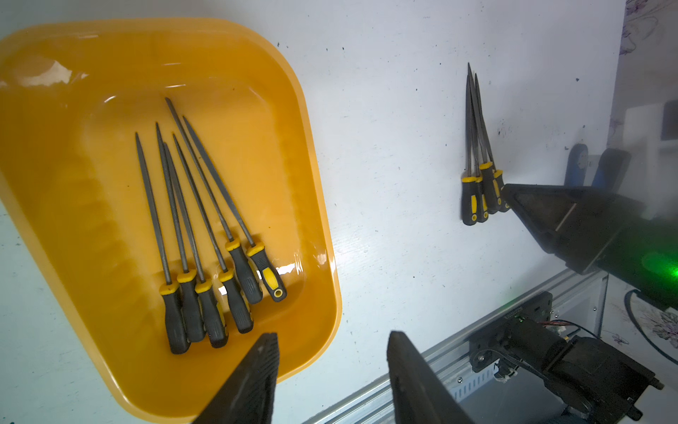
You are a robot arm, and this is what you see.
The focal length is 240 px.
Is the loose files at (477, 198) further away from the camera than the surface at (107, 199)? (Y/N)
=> Y
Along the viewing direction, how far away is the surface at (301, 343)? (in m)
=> 0.227
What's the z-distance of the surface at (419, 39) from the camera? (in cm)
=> 25.8
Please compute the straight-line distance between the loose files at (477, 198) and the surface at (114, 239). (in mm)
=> 391
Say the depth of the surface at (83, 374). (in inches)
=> 8.1
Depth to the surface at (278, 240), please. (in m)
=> 0.242
